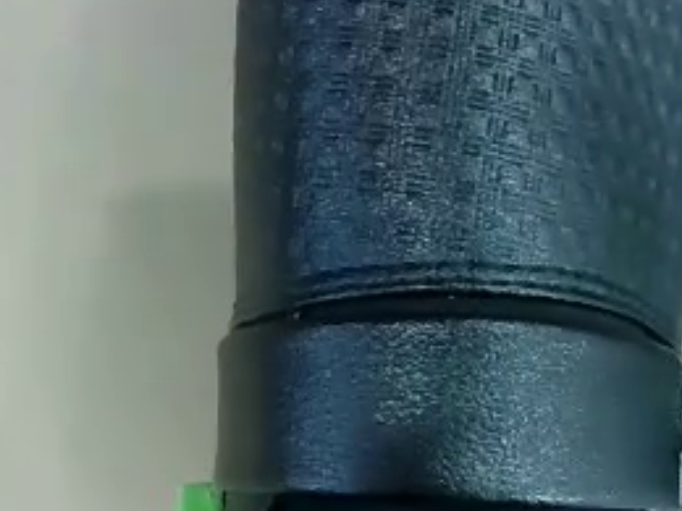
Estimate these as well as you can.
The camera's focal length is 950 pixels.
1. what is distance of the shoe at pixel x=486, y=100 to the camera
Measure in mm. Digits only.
120
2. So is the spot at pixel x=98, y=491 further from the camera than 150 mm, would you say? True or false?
true
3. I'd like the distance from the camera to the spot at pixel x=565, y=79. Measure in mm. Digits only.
121
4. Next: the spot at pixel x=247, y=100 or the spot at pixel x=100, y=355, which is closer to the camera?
spot at pixel x=247, y=100
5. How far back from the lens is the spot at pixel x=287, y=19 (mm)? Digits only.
128
